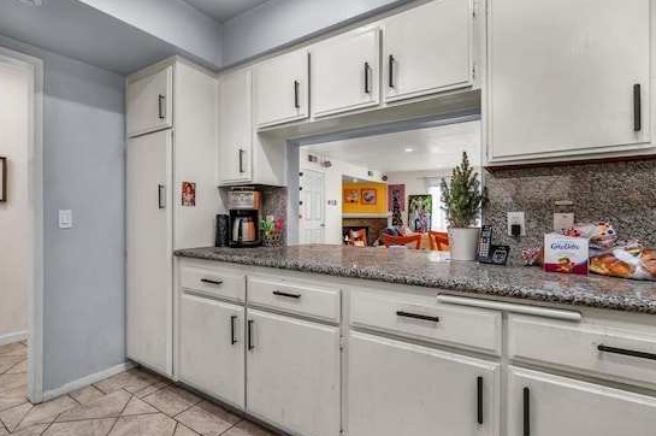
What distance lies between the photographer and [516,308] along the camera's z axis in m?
1.14

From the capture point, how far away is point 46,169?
206 cm

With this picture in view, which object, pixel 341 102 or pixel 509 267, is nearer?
pixel 509 267

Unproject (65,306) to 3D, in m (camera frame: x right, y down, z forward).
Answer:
(-1.72, 0.58, 2.16)

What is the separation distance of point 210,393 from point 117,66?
224 centimetres

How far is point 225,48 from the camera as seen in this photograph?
235 cm

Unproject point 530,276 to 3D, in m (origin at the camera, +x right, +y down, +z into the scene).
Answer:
(0.77, 0.22, 1.36)

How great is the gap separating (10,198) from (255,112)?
8.42 feet

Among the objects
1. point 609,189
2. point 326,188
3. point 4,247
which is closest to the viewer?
point 609,189

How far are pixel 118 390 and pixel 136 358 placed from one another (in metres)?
0.24

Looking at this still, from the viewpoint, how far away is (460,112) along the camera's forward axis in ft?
6.21

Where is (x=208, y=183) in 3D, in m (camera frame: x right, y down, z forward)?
(-0.86, -0.25, 2.43)

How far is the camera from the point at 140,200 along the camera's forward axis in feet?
7.75

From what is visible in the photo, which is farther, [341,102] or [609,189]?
[341,102]

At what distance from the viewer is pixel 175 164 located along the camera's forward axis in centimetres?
221

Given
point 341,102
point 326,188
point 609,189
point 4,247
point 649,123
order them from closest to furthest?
1. point 649,123
2. point 609,189
3. point 341,102
4. point 4,247
5. point 326,188

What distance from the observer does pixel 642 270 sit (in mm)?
1272

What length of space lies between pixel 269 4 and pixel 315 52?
1.65 feet

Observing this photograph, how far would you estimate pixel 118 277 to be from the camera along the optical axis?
96.3 inches

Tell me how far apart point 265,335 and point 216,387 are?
1.76 feet

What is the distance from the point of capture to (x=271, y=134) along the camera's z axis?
2.36m

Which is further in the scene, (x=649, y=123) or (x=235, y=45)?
(x=235, y=45)

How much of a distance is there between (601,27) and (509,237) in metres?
0.92
